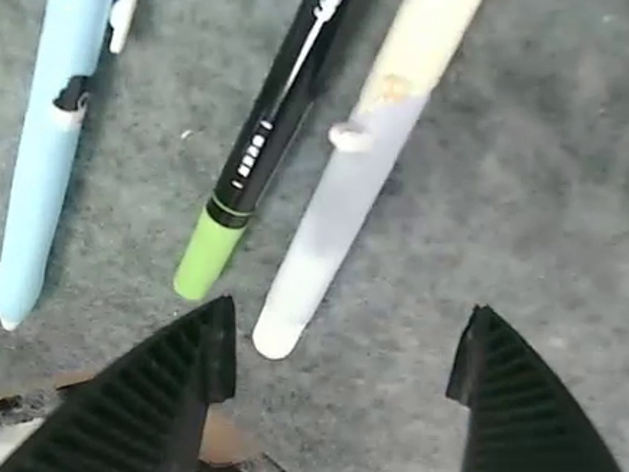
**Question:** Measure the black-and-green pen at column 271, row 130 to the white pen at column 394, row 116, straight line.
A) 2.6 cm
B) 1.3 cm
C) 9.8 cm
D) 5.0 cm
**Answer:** A

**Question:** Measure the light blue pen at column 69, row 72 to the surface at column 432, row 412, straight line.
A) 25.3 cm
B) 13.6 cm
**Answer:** B

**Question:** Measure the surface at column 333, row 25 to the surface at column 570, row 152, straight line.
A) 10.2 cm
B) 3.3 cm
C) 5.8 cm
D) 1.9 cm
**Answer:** C

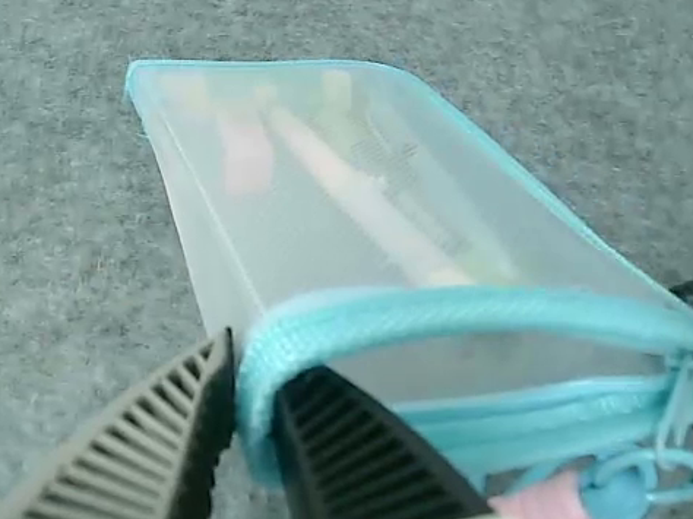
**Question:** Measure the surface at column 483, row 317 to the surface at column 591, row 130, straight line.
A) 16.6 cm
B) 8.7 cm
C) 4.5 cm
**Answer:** A

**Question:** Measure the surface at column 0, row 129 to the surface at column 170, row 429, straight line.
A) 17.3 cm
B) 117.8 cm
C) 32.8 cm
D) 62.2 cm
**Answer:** A

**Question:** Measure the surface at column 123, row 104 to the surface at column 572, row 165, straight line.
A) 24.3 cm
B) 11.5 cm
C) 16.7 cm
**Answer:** C

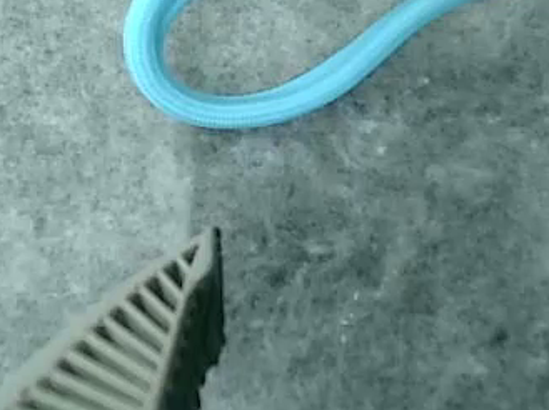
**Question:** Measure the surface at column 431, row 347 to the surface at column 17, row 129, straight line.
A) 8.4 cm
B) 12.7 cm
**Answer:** A

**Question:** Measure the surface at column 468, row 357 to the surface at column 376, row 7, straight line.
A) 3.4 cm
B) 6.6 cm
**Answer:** B

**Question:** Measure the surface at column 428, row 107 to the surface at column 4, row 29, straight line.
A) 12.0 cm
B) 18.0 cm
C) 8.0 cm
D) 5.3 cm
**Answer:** C

